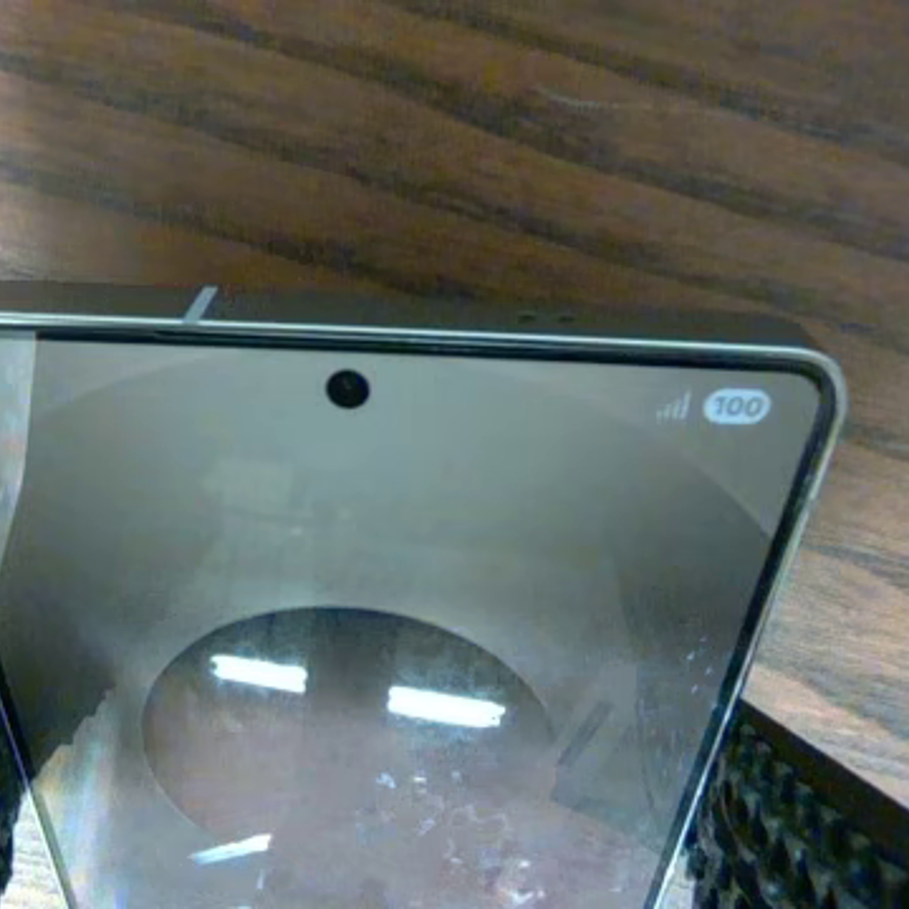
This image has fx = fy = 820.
Input: How big is the gap between the gripper tips and the phone?
Output: 29 mm
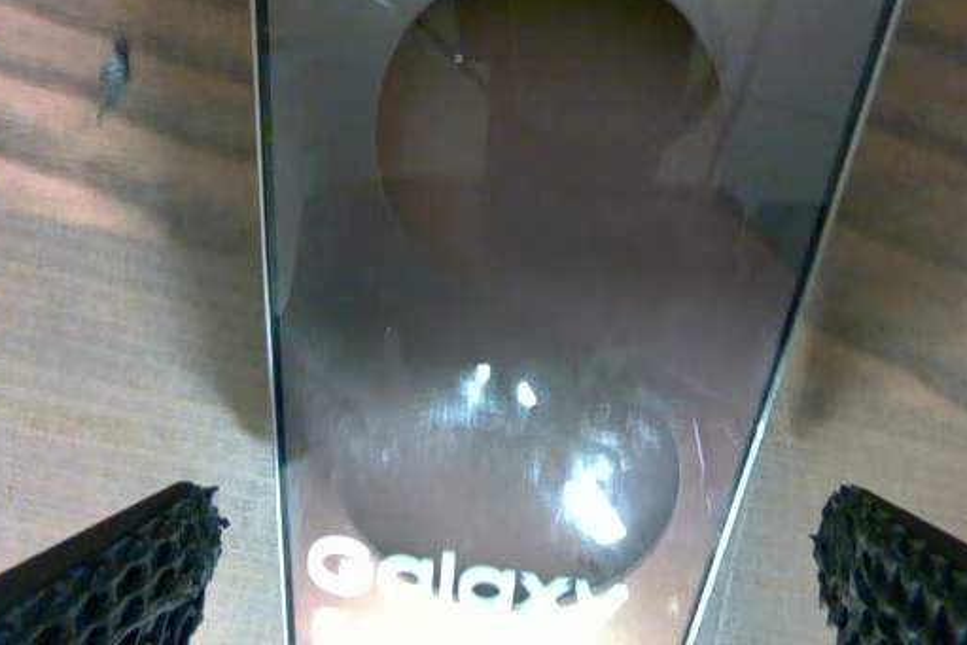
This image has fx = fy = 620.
Input: How big is the gap between the gripper tips and the phone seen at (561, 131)?
Output: 59 mm
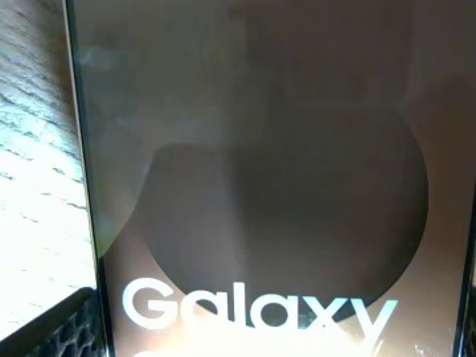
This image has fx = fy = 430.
Input: How big is the gap between the gripper tips and the phone?
Output: 58 mm
